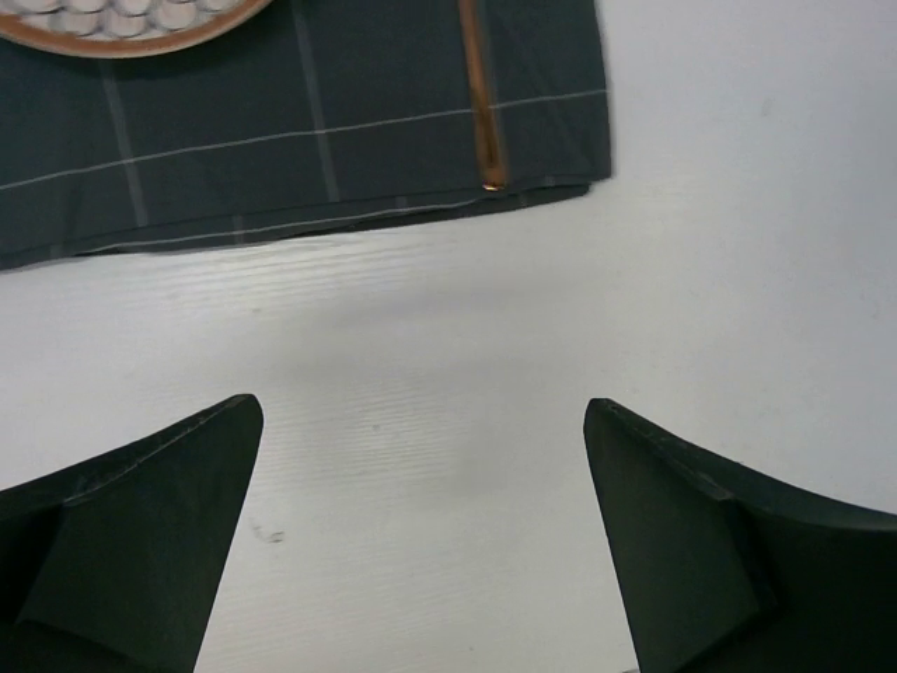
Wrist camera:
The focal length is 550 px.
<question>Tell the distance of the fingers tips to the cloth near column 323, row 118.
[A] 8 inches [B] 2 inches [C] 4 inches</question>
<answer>A</answer>
